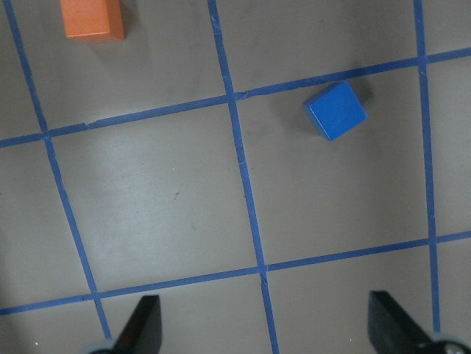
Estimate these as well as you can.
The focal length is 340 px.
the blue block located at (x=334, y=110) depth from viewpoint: 38 cm
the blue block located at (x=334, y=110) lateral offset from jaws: 10 cm to the right
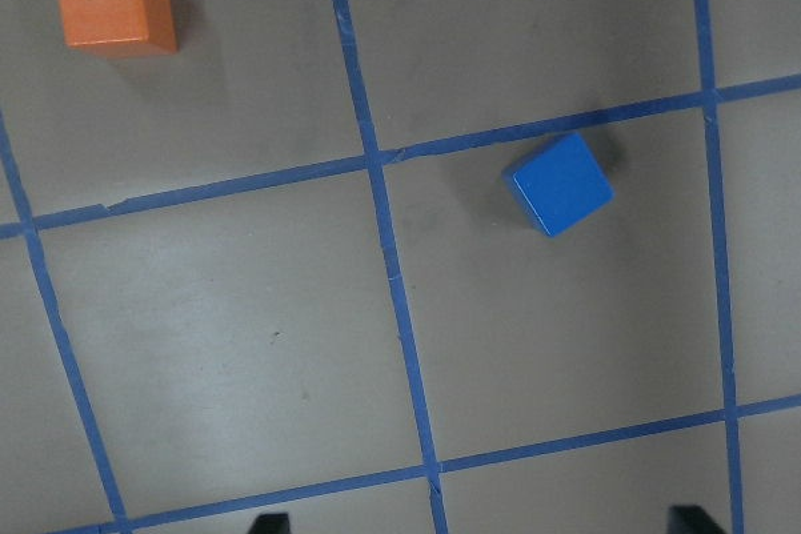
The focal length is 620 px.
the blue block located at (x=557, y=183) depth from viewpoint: 39 cm
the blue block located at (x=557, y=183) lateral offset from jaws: 7 cm to the right
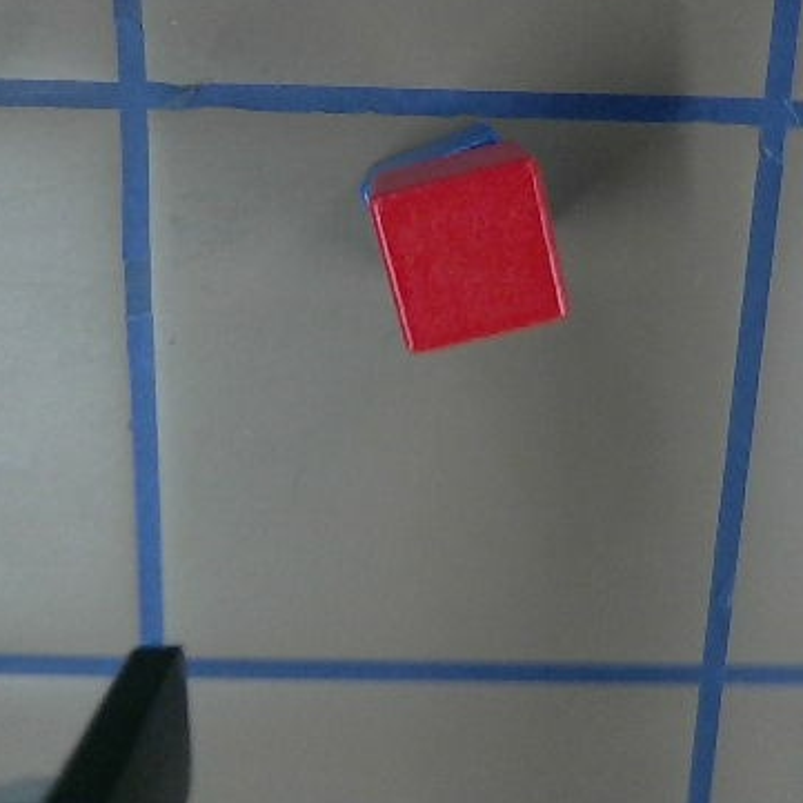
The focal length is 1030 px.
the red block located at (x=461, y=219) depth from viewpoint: 32 cm
